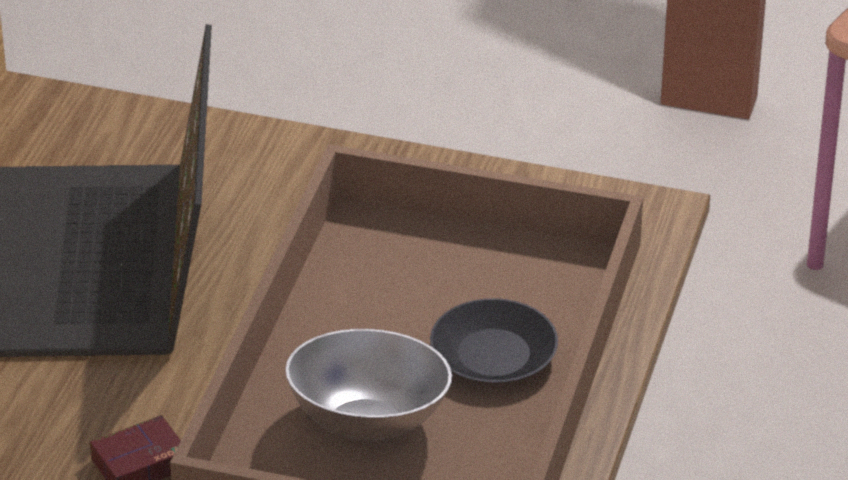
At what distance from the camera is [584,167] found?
16.884 feet

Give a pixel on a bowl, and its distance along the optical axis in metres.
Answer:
[368, 382], 3.467 metres

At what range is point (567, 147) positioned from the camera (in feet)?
17.029

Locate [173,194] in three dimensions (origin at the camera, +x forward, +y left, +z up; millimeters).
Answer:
(3752, 313, 57)

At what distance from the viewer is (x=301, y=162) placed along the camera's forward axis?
382.4 cm

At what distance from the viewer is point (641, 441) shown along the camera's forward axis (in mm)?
4606

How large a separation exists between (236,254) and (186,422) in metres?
0.309

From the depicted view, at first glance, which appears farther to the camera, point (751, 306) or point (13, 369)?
point (751, 306)

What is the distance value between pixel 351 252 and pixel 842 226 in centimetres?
155.8

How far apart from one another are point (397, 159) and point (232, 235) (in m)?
0.224

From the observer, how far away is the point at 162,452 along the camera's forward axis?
11.018ft

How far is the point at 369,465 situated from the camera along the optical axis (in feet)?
11.090

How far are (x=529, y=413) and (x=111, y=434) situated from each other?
47.9cm

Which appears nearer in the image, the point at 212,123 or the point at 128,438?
the point at 128,438

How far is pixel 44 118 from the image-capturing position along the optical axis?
389.7 centimetres

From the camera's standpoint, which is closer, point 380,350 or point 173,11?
point 380,350

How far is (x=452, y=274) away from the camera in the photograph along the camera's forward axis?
3.645 metres

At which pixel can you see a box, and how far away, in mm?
[136,451], 3360 mm

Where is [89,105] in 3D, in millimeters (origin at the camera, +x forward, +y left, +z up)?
(3919, 437, 176)
